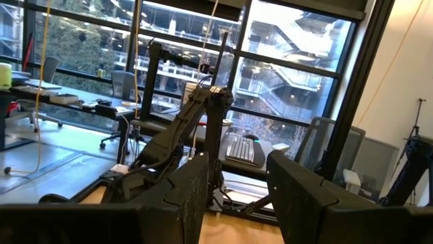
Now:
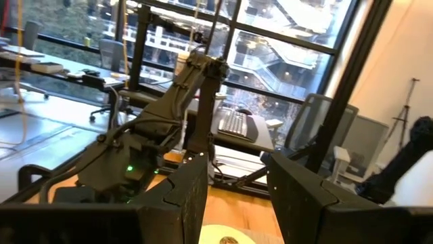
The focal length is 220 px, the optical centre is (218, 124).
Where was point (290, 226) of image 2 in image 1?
on the gripper
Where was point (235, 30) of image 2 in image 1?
[240, 57]
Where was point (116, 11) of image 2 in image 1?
[128, 43]
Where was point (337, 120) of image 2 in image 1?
[341, 145]
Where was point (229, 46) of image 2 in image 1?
[235, 72]
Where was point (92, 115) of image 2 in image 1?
[102, 142]
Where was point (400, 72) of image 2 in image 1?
[406, 93]
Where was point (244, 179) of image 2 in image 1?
[253, 206]
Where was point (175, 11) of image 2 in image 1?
[182, 42]
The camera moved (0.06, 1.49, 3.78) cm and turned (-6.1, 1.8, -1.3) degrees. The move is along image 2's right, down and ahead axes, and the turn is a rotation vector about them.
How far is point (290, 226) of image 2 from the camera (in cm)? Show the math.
Match in image 1: it moves with the camera, so can't triangulate
Depth by eye ≈ 7.9 cm
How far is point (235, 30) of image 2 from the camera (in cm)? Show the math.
Match in image 1: (240, 57)
Lens distortion: small
Without the rotation = (240, 57) rotated by (6.1, -1.8, 1.3) degrees = (236, 31)
Parallax in x = 236 − 235 = 1 px, too small to triangulate
Depth by eye ≈ 330.3 cm
